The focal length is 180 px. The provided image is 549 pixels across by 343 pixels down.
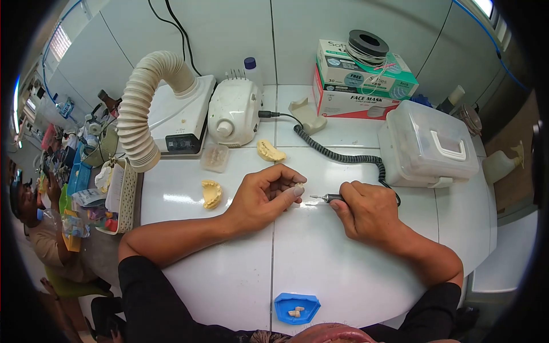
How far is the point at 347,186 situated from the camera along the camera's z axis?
274mm

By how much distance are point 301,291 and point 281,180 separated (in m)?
0.210

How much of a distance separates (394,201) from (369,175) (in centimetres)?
9.8

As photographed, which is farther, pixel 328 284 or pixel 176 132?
pixel 176 132

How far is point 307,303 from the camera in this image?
243mm

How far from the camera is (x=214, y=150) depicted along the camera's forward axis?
1.165 feet

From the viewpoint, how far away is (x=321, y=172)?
34.8 cm

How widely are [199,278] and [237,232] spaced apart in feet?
0.478

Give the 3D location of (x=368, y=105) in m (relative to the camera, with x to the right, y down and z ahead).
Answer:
(0.205, -0.136, 0.335)

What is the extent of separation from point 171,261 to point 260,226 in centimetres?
19.8

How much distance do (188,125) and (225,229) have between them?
22.0 cm

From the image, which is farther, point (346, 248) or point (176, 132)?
point (176, 132)

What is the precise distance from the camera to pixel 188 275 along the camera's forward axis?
264 millimetres

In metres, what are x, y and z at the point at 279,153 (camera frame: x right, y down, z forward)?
(0.006, -0.025, 0.343)

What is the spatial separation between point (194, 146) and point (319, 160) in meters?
0.256

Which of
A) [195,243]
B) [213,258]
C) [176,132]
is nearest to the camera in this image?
[195,243]

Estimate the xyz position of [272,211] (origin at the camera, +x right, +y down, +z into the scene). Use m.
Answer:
(-0.006, 0.067, 0.252)

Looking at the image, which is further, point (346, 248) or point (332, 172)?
point (332, 172)

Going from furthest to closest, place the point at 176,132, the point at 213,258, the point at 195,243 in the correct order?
1. the point at 176,132
2. the point at 213,258
3. the point at 195,243

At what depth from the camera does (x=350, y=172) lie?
1.122 ft

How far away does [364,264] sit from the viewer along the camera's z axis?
0.850 feet

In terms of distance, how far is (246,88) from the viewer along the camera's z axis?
13.35 inches

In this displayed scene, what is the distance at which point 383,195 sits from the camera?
247mm
